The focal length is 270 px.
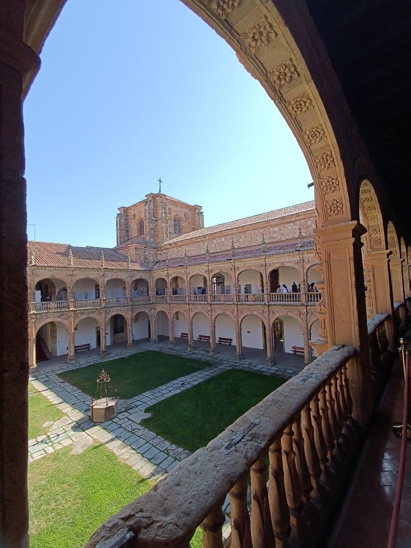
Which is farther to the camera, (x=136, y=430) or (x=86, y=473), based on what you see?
(x=136, y=430)

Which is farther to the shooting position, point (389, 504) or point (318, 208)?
point (318, 208)

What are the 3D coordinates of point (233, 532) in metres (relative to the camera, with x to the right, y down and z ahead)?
(0.14, 1.32, 1.36)

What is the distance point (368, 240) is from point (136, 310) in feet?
71.5

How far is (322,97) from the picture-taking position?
3.10 meters

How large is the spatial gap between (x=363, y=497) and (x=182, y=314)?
2494 centimetres

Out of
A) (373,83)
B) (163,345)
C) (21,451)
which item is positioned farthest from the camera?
(163,345)

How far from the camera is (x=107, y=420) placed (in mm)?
10961

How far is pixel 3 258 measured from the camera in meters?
0.85

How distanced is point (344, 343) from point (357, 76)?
369 cm

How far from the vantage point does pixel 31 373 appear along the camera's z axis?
17812mm

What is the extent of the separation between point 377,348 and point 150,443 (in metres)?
7.80

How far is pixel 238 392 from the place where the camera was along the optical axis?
13.0 m

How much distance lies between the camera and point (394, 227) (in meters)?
7.96

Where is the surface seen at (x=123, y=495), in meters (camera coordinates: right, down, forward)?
(-2.06, 5.58, 6.68)

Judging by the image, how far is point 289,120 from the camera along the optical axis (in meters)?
3.37

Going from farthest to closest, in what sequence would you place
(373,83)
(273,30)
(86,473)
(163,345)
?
1. (163,345)
2. (86,473)
3. (373,83)
4. (273,30)

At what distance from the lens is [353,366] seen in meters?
3.58

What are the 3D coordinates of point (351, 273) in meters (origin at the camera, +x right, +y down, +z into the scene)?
(2.10, 0.00, 3.82)

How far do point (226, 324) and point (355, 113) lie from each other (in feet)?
67.3

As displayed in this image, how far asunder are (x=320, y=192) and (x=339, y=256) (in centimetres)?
100

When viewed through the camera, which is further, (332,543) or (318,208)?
(318,208)

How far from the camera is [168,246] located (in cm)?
2861
